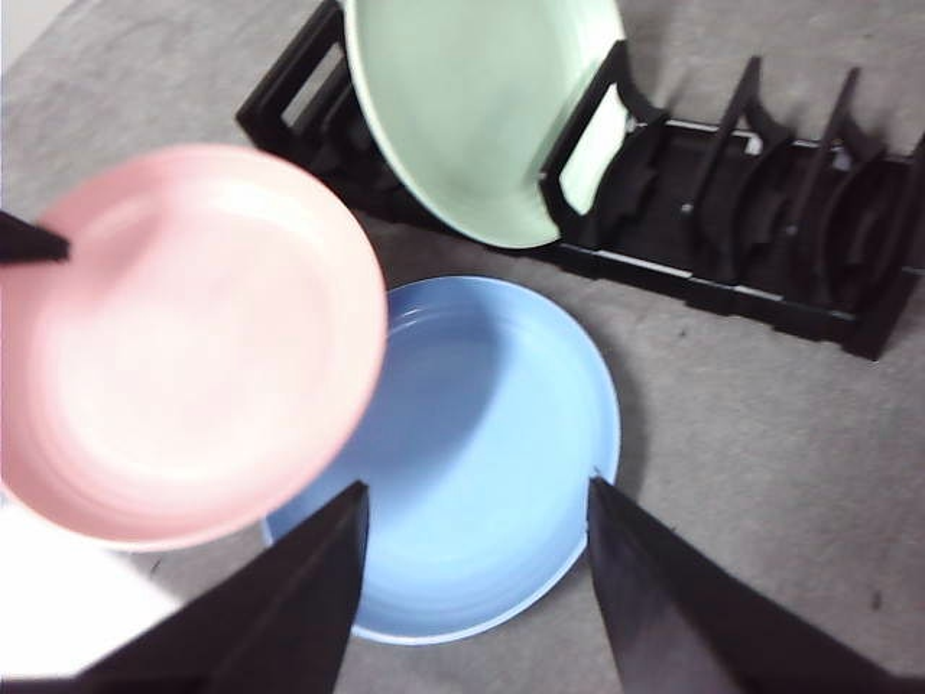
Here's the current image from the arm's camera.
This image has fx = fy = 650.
- State the lateral offset of the rack at 752,246 with respect to the gripper tips.
1: left by 0.151 m
2: right by 0.151 m
- 2
- Could you tell me the side and height adjustment to line the gripper up with the green plate at 471,110?
1: left by 0.001 m, then up by 0.062 m
2: left by 0.001 m, then down by 0.062 m
- 1
- Fingertips to the pink plate at 188,339, what's the distance?
1: 0.483 m
2: 0.246 m
3: 0.064 m
4: 0.125 m
- 2
- Measure how far the blue plate at 477,447 is from the gripper's fingertips.
1: 0.235 m
2: 0.109 m
- 1
